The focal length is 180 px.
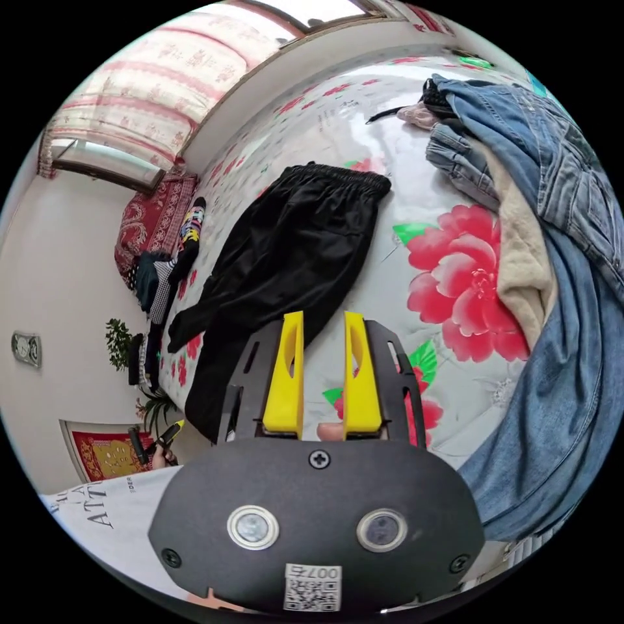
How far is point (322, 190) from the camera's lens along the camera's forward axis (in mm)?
240

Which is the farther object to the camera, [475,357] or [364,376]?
[475,357]

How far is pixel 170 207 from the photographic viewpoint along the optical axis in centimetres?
105.4

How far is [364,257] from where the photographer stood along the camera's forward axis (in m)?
0.209

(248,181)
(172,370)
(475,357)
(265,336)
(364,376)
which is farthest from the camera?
(172,370)

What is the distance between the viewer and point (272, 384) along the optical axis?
2.87 inches

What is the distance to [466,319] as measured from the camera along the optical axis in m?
0.139

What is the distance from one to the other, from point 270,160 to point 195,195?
3.856ft

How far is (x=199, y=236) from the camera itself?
666 millimetres

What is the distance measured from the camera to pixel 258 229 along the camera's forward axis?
1.089 ft

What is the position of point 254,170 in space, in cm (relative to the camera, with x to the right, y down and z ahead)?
(-20.0, -49.9, 47.9)

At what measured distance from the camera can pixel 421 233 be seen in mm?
175

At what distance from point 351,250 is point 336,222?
0.179ft

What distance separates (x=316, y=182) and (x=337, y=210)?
7.7cm

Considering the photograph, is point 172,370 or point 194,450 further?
point 194,450

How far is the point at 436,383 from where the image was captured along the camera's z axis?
146 mm

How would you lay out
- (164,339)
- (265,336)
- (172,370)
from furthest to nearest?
1. (164,339)
2. (172,370)
3. (265,336)

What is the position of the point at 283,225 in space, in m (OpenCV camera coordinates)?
(-0.045, -0.139, 0.253)

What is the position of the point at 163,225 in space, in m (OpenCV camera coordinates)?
(-1.176, -0.725, 1.029)

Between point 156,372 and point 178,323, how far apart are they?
548mm

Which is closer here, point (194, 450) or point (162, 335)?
point (162, 335)

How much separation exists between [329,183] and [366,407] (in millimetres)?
302

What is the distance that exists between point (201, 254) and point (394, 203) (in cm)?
65.3
